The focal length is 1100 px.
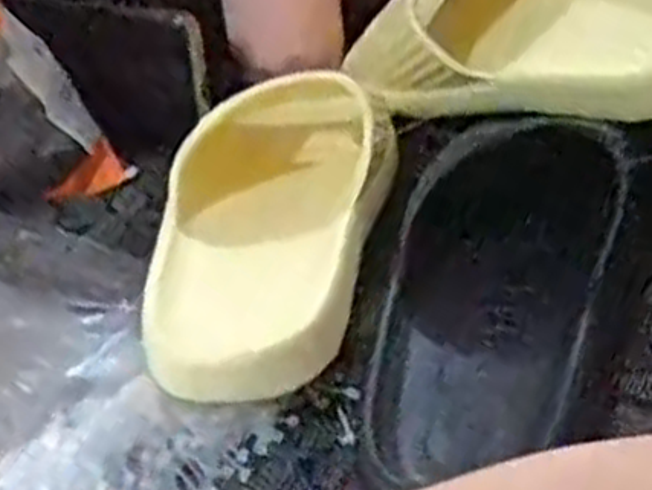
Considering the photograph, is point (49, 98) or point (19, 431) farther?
point (49, 98)

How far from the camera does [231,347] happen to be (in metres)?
0.433

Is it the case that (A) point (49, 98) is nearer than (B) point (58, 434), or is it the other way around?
(B) point (58, 434)

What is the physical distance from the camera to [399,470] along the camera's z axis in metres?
0.396

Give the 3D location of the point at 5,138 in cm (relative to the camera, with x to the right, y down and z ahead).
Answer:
(-15.5, -5.1, 57.4)

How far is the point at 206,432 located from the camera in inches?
17.08

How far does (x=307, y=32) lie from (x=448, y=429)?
0.310 meters

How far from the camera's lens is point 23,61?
0.564 metres

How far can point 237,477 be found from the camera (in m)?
0.424

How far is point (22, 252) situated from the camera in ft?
1.793

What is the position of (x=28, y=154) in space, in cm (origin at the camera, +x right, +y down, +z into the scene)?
(-14.6, -4.3, 58.0)

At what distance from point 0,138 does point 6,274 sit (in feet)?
0.249

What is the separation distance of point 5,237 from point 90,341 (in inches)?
4.22

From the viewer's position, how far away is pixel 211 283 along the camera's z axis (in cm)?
47.1

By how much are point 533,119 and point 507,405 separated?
0.526 ft

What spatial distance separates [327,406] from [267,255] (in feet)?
0.283

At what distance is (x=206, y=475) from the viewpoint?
426mm

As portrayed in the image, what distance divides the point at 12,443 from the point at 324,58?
12.54 inches

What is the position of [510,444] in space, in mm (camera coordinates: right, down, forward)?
(70, 76, 410)

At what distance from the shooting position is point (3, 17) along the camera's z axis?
53.9 centimetres
